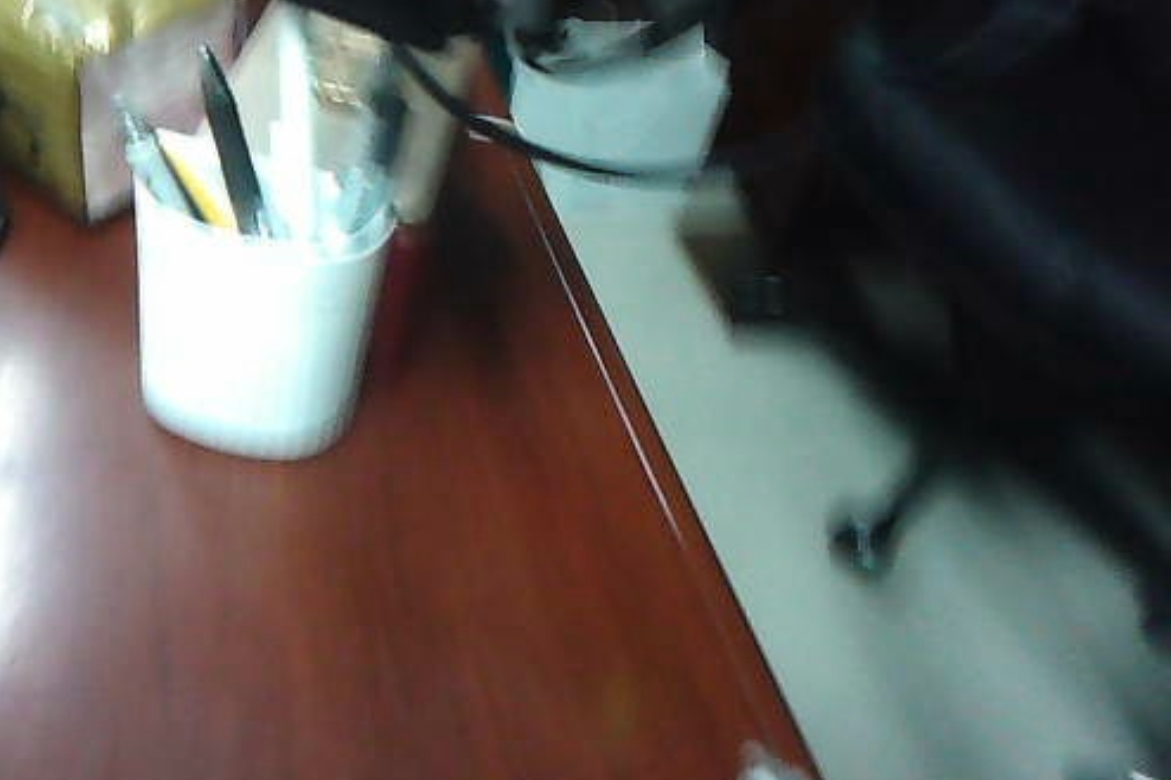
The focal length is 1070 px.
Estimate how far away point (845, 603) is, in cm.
133.4
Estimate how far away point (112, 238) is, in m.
0.497
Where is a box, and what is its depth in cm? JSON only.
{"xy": [3, 39], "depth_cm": 44.7}
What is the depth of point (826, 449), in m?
1.518
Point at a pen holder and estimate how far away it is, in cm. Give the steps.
Location: (252, 323)
Edges: (139, 311), (364, 347)
Size in pixels = √((364 - 139)² + (347 - 311)²) = 228 px
Real size ≈ 8.2 cm
Depth = focal length · real size / size in pixels = 1070 · 8.2 / 228 = 38.5 cm
